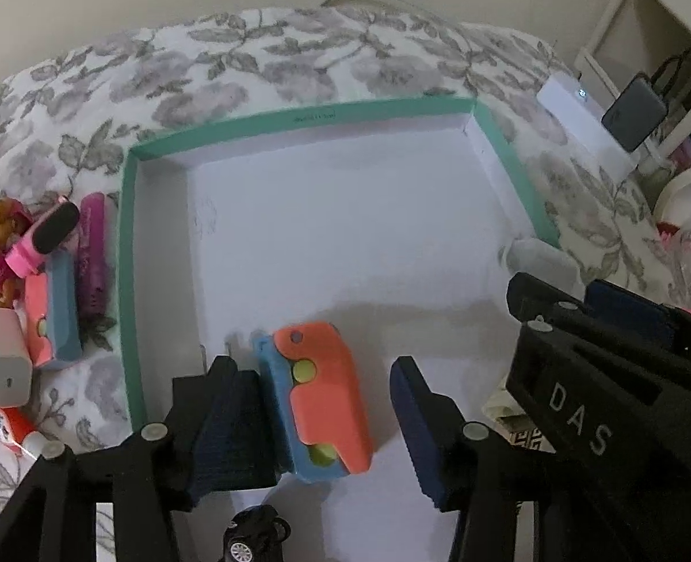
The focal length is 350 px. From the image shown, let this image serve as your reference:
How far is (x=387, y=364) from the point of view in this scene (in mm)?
172

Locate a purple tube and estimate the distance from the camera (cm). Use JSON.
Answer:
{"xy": [93, 253], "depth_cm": 16.6}

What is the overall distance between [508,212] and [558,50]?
0.40 metres

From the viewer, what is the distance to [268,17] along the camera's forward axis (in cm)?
27.1

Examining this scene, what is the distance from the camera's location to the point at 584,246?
0.714 ft

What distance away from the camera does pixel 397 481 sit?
152 mm

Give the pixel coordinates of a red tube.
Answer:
(6, 423)

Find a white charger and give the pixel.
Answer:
(6, 363)

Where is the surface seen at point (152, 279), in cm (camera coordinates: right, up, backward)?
(-10.5, 0.0, -17.2)

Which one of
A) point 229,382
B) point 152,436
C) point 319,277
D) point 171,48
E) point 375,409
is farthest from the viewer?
point 171,48

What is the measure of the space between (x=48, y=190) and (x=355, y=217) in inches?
8.84

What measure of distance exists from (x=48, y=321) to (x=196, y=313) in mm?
86

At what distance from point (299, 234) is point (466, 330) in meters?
0.10

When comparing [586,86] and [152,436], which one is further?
[586,86]

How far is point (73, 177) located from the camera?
0.626ft

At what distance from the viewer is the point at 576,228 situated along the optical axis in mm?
222

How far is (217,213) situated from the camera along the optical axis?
190 millimetres

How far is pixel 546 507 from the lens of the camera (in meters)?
0.06

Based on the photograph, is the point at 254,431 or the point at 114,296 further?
the point at 114,296

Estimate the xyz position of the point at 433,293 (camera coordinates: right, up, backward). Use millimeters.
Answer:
(48, -7, -188)
